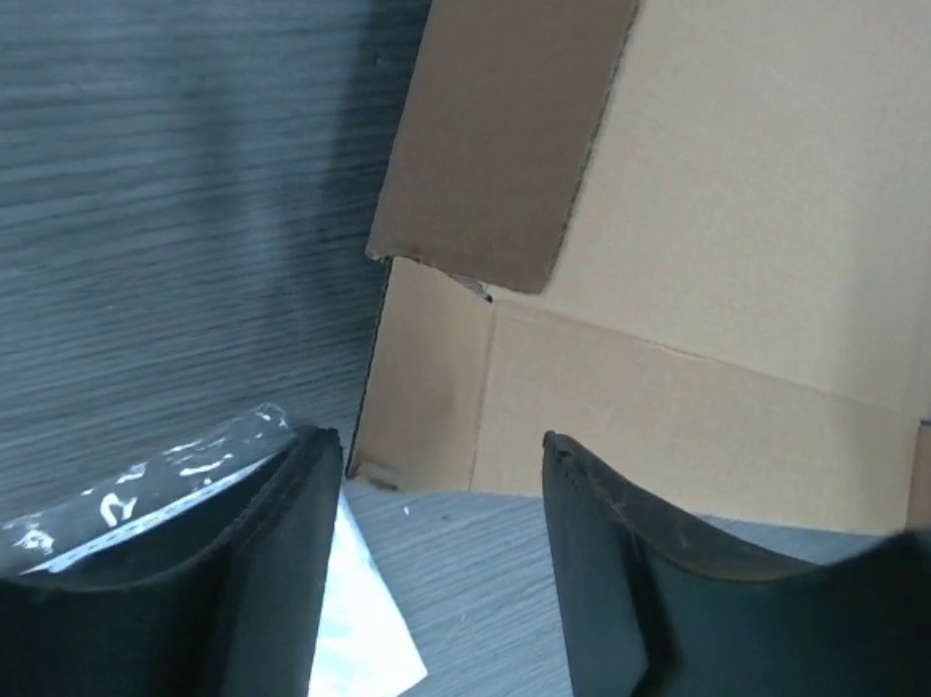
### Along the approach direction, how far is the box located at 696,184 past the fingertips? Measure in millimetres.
About 94 millimetres.

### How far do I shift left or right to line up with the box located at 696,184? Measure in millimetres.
Right 83 millimetres.

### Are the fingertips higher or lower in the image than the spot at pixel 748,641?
Higher.

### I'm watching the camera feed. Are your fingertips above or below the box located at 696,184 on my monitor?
Below.

